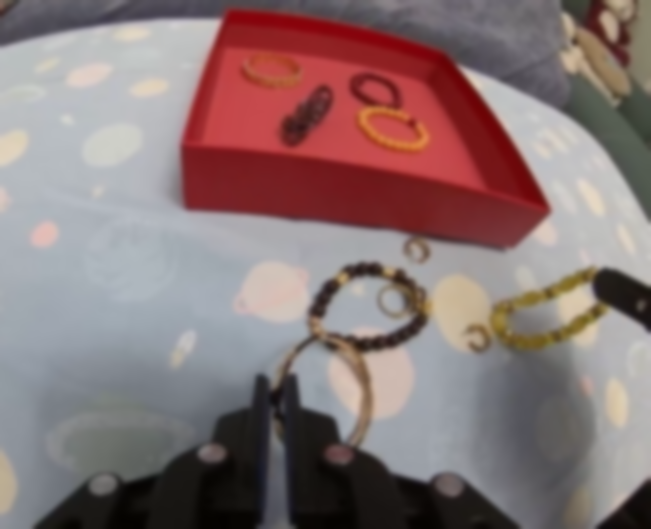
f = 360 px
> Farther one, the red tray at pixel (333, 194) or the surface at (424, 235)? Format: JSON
{"estimate": "surface at (424, 235)"}
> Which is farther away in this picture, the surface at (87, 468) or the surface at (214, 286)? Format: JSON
{"estimate": "surface at (214, 286)"}
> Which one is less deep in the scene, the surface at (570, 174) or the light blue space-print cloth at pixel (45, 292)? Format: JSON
{"estimate": "light blue space-print cloth at pixel (45, 292)"}
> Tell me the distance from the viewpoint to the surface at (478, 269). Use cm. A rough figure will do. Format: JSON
{"estimate_cm": 24}
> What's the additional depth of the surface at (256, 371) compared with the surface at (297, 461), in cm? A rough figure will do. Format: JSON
{"estimate_cm": 8}
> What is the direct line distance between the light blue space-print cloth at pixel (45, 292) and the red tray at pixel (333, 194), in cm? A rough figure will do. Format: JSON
{"estimate_cm": 17}
